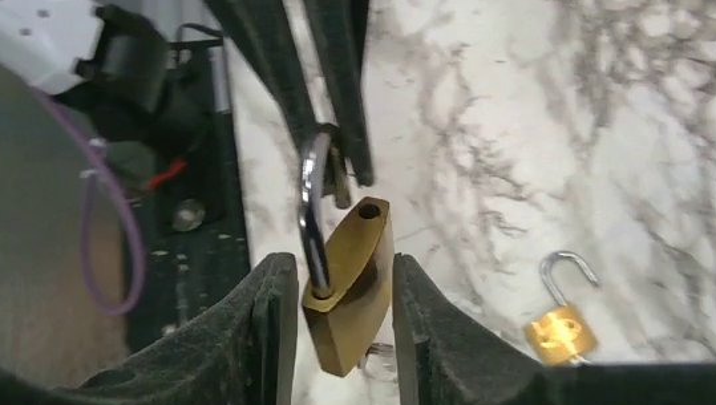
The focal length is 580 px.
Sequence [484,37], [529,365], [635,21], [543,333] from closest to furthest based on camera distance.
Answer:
[529,365] → [543,333] → [635,21] → [484,37]

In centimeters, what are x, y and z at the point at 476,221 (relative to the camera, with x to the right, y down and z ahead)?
(8.7, 1.4, 42.6)

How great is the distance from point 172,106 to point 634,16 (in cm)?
38.0

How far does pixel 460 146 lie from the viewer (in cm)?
45.1

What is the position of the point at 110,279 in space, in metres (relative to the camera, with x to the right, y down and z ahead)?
(-0.226, 0.070, 0.529)

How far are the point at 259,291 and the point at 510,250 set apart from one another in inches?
12.67

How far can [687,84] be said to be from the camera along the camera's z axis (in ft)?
1.323

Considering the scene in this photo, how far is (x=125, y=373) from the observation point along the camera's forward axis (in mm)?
78

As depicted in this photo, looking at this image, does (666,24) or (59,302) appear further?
(59,302)

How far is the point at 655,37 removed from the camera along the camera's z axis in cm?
42.3

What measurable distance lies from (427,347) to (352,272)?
51mm

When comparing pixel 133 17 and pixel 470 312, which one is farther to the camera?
pixel 133 17

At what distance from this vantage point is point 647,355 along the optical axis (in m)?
0.357

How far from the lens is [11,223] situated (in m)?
0.601

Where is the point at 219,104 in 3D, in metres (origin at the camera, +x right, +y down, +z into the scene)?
(-0.132, -0.094, 0.553)

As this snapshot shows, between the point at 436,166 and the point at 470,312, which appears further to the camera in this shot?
the point at 436,166

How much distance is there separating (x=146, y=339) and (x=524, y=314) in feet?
1.021

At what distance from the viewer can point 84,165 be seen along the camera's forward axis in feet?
1.938

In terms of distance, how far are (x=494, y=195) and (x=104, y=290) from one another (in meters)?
0.357

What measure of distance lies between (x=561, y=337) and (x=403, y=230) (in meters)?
0.139

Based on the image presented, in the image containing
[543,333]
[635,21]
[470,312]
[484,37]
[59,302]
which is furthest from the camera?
[59,302]

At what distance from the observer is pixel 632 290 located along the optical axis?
1.223 feet

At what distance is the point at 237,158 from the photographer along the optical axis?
0.531 meters
